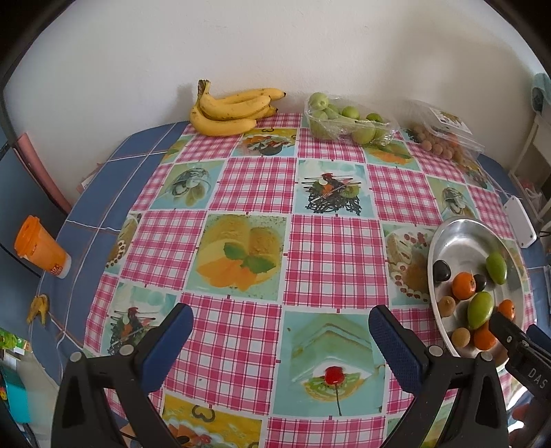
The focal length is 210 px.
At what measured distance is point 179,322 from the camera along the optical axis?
3.37 inches

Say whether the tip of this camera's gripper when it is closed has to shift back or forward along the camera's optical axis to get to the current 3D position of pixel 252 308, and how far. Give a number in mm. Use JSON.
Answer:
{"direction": "forward", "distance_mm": 89}

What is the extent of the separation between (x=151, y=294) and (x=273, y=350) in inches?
6.67

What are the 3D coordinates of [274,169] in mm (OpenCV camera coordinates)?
(-8, -120, 331)

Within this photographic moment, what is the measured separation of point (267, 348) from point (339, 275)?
0.11 meters

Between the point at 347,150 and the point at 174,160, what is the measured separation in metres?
0.34

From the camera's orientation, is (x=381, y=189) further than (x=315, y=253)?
Yes

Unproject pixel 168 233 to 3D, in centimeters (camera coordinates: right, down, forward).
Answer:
(-16.3, -1.4, 28.0)

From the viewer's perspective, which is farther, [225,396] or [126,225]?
[126,225]

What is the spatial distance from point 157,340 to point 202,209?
251 millimetres

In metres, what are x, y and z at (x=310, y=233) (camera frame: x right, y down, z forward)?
(0.039, -0.012, 0.265)

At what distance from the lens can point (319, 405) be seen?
0.525 ft

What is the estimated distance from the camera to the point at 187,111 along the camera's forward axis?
1.515 feet

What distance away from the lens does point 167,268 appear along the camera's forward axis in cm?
25.0

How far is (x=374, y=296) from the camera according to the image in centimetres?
21.7

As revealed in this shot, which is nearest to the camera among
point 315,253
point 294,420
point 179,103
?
point 294,420

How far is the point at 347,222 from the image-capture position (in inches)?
10.62

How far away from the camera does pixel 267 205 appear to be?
293 millimetres

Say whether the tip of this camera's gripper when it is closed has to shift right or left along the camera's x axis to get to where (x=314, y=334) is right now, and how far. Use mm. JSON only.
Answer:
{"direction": "right", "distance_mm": 36}

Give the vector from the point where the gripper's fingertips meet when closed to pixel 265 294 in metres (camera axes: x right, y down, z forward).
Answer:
(-0.015, 0.022, 0.097)

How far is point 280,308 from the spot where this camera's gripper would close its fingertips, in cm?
9.5

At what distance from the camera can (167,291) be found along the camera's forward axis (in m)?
0.23

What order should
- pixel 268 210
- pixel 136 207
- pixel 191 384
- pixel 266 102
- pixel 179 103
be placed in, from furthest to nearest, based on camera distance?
1. pixel 179 103
2. pixel 266 102
3. pixel 136 207
4. pixel 268 210
5. pixel 191 384

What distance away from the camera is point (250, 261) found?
25.0 centimetres

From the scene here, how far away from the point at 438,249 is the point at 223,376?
30.3 centimetres

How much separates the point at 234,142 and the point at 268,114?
4.56 inches

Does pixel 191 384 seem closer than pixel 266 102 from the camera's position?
Yes
